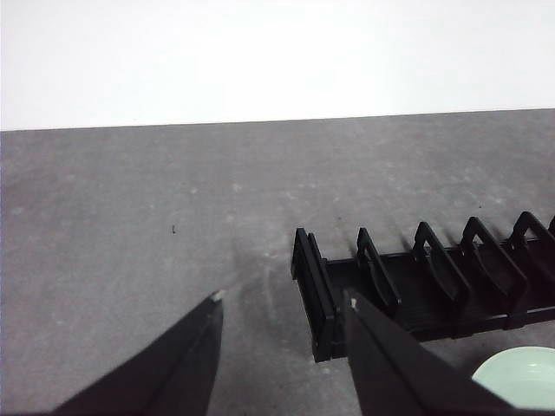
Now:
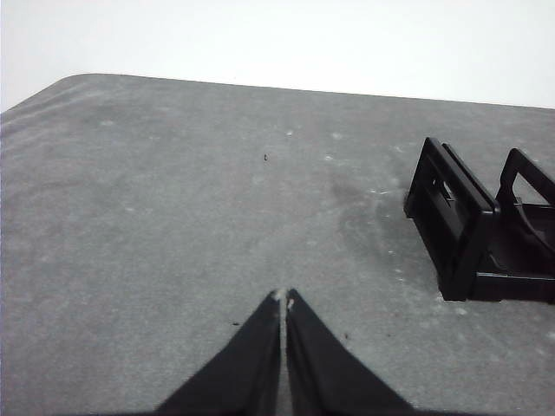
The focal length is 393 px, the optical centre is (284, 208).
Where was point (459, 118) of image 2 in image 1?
[342, 142]
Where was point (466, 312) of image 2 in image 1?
[329, 371]
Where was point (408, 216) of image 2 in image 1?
[293, 278]
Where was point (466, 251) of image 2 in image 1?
[322, 337]
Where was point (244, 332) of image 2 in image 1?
on the gripper
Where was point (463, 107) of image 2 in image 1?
[347, 126]
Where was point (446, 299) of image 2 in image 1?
[316, 361]
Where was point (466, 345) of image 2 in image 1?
[327, 401]
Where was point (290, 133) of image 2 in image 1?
[194, 190]
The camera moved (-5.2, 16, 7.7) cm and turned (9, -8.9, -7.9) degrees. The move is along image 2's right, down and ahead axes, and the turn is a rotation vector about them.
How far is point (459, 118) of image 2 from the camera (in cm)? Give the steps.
Same point in image 1: (342, 142)
Lens distortion: small
Without the rotation = (342, 142) rotated by (-9, 8.9, 7.9) degrees = (410, 216)
Disparity in y = 216 - 118 = 98 px
Pixels from centre = 216 - 208 = 8 px
Depth = (focal length * move down - pixels from centre * move ahead) / disparity = (393 * 16 - 8 * 7.7) / 98 = (6288 - 61.6) / 98 = 6226.4 / 98 = 63.5 cm
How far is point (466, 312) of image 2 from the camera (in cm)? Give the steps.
Same point in image 1: (329, 371)
Lens distortion: small
Without the rotation = (329, 371) rotated by (-9, 8.9, 7.9) degrees = (369, 465)
Disparity in y = 465 - 312 = 153 px
Pixels from centre = 465 - 208 = 257 px
Depth = (focal length * move down - pixels from centre * move ahead) / disparity = (393 * 16 - 257 * 7.7) / 153 = (6288 - 1978.9) / 153 = 4309.1 / 153 = 28.2 cm
